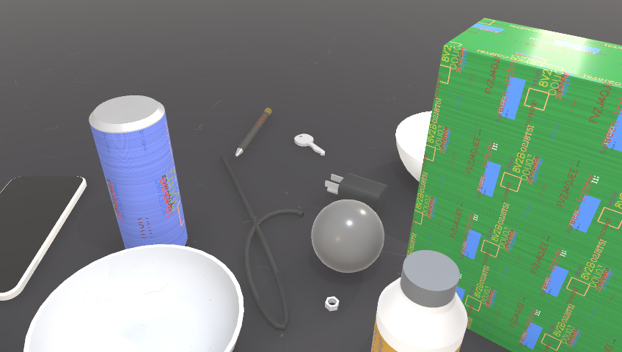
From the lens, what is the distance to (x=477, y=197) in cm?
30.3

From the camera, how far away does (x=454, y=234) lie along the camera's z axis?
1.072 ft

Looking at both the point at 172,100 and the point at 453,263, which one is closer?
the point at 453,263

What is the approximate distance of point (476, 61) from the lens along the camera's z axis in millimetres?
263

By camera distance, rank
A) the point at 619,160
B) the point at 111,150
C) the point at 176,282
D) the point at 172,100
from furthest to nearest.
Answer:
1. the point at 172,100
2. the point at 176,282
3. the point at 111,150
4. the point at 619,160

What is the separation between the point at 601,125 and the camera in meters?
0.240

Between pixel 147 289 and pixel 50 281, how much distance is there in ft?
0.292

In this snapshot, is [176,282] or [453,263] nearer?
[453,263]

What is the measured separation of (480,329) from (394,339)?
0.385 feet

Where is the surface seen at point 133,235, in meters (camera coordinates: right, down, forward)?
(-0.143, 0.048, 0.391)

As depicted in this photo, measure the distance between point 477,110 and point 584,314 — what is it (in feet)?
0.469

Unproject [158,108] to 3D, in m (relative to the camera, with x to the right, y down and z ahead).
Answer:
(-0.112, -0.050, 0.355)

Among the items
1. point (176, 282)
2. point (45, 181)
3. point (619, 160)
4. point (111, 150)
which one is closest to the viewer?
point (619, 160)

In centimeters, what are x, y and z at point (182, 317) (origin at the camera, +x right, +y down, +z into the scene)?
(-9.6, 10.5, 36.0)

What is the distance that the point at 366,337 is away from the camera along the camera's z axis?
35.4cm

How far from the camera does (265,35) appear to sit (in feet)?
2.875

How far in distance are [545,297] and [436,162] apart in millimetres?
109

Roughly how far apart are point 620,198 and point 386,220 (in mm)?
230

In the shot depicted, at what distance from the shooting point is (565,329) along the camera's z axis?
309mm

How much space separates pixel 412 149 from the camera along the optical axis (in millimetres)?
531

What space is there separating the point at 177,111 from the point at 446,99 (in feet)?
1.425

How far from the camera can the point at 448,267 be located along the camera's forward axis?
26.2cm

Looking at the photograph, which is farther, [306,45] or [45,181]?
[306,45]
